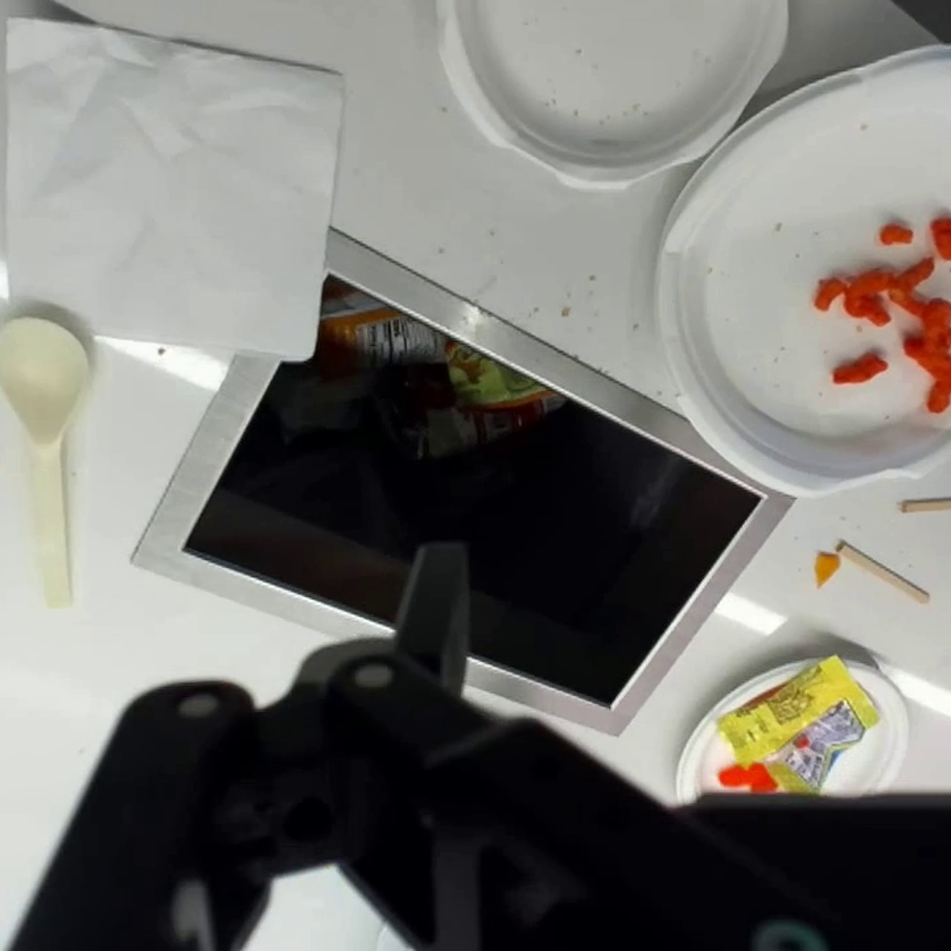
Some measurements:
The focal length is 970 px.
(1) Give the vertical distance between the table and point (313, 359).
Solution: About 0.0 in.
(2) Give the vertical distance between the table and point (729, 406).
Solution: About 0.7 in.
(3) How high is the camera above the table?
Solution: About 16.5 in.
